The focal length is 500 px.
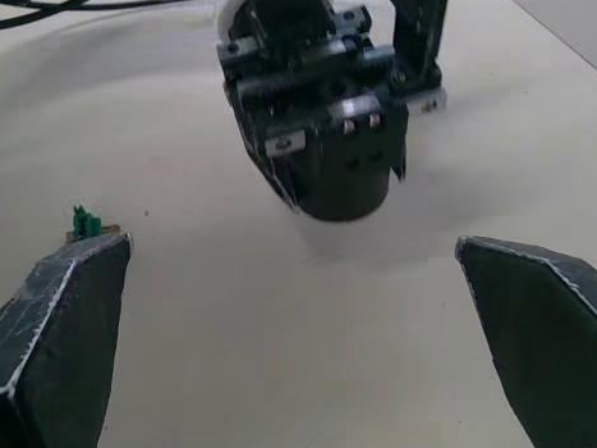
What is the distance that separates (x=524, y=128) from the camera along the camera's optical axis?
29.1 centimetres

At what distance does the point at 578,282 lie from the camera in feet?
0.25

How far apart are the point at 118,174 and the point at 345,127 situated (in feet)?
0.54

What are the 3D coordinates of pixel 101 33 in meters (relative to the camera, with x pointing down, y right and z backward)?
(-0.140, -0.145, -0.348)

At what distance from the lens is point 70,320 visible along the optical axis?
0.07 m

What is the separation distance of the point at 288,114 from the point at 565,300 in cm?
11.3

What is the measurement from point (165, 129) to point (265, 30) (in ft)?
0.47

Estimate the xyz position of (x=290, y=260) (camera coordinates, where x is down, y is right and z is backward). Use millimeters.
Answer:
(17, -4, -238)

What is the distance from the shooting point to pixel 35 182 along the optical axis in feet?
0.90

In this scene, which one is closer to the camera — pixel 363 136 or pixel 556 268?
pixel 556 268

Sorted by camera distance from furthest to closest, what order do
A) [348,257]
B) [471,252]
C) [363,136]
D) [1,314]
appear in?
1. [348,257]
2. [363,136]
3. [471,252]
4. [1,314]

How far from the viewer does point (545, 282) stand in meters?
0.08

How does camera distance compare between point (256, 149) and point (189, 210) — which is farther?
point (189, 210)

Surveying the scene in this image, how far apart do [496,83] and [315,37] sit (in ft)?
0.60

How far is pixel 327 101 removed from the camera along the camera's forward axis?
0.17m

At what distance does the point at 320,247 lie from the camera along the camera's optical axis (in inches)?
9.47

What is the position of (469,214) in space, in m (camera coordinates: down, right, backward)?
(-0.005, 0.085, -0.253)

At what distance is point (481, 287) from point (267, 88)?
10.0cm

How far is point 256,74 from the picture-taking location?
0.564ft

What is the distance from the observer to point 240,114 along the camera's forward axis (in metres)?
0.17

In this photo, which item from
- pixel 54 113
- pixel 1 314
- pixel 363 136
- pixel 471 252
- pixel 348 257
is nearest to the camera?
pixel 1 314

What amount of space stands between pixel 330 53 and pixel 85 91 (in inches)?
8.54

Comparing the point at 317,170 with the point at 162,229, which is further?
the point at 162,229
